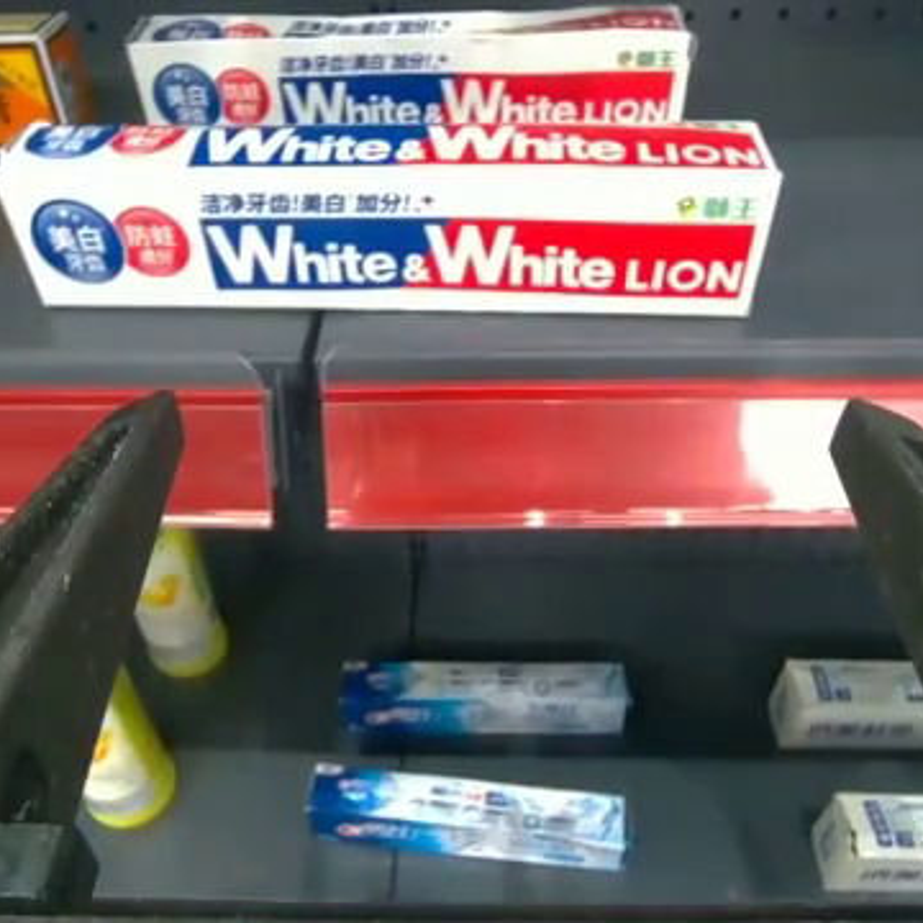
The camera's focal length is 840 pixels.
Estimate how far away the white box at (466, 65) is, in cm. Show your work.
Real span ≈ 20.7 cm
Endpoints: (134, 68), (691, 63)
Span in pixels = √((691 − 134)² + (68 − 63)²) = 557 px
Depth = focal length × real span ÷ span in pixels = 840 × 20.7 ÷ 557 = 31.2 cm
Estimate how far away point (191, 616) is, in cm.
60.8
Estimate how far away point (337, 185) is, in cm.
22.1
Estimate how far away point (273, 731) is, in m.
0.61
